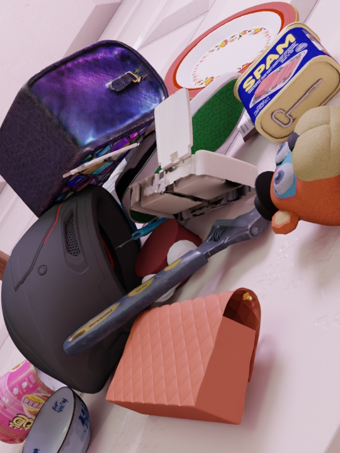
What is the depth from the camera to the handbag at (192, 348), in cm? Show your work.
Opposite edges: (117, 366), (253, 365)
Physical size across the line of sight ≈ 12.7 cm
Apparent size = √((253 − 117)² + (366 − 365)²) = 136 px
Focal length ≈ 580 px
Depth = focal length × physical size ÷ apparent size = 580 × 12.7 ÷ 136 = 54.2 cm
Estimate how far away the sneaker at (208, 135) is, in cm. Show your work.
Opposite edges: (239, 74), (132, 220)
Physical size across the line of sight ≈ 24.0 cm
Apparent size = √((239 − 132)² + (220 − 74)²) = 181 px
Depth = focal length × physical size ÷ apparent size = 580 × 24.0 ÷ 181 = 76.9 cm
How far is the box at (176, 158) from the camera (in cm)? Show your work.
Opposite edges: (67, 175), (185, 88)
Physical size across the line of sight ≈ 17.0 cm
Apparent size = √((185 − 67)² + (175 − 88)²) = 147 px
Depth = focal length × physical size ÷ apparent size = 580 × 17.0 ÷ 147 = 67.1 cm
